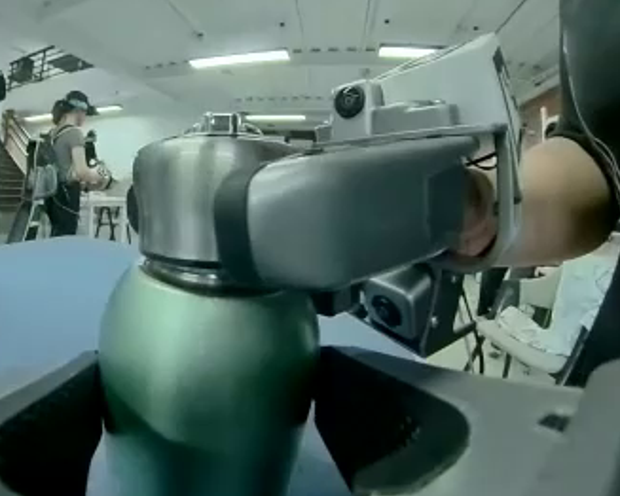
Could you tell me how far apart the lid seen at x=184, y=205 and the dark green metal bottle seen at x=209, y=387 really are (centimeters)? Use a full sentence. Between the lid seen at x=184, y=205 and the dark green metal bottle seen at x=209, y=387, the distance is 5.6 cm.
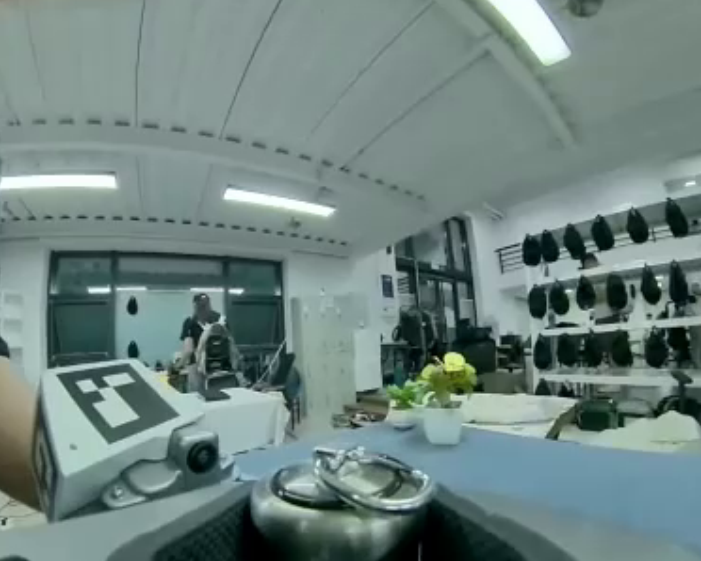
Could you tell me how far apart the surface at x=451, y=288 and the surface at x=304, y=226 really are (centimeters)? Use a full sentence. Between the surface at x=451, y=288 and the surface at x=304, y=226, the distance is 357.1 cm.
